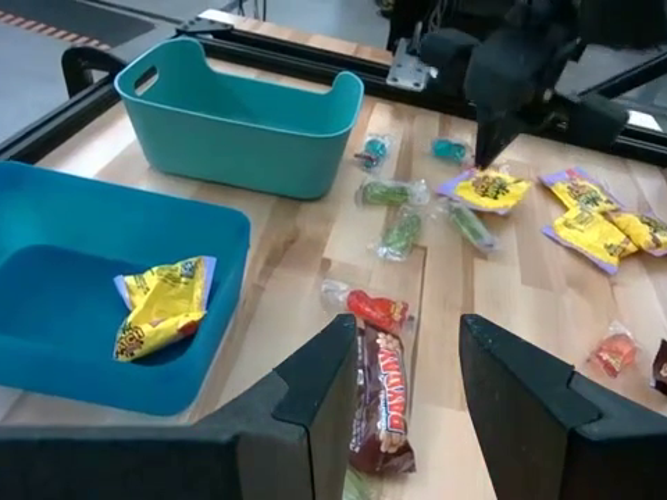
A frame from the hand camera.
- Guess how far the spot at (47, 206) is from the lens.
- Approximately 32.8 cm.
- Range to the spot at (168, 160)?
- 41.3 cm or so.
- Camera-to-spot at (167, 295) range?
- 30.9 cm from the camera.
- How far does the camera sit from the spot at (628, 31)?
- The spot at (628, 31) sits about 26.2 cm away.
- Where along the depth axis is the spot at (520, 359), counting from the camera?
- Close to 7.7 cm.
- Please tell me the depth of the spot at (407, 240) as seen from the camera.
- Approximately 40.6 cm.
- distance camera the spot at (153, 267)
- It's about 34.4 cm away.
